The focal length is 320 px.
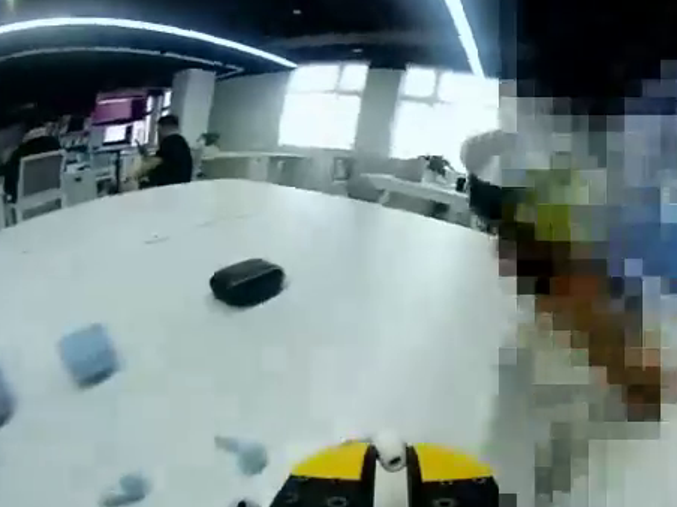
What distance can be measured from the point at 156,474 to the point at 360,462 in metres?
0.131

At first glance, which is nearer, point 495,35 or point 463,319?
point 463,319

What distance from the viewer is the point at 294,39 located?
13.120ft

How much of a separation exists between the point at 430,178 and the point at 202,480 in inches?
129.99

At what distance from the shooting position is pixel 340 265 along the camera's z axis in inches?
18.31

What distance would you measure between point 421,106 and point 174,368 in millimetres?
5189

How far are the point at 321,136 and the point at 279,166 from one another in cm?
93.2

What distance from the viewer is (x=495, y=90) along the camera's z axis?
13.005 feet

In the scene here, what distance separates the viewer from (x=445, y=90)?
4.331 m

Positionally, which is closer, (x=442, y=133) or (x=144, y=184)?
(x=144, y=184)

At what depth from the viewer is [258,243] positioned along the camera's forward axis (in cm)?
52.6

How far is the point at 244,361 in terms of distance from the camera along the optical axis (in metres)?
0.237

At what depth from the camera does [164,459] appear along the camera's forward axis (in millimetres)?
136

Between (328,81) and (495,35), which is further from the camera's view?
(328,81)

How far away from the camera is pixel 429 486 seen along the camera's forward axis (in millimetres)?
68

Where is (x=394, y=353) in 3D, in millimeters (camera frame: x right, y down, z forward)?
(49, 90, 270)

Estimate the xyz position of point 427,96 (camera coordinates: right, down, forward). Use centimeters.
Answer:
(130.6, -256.3, 447.8)
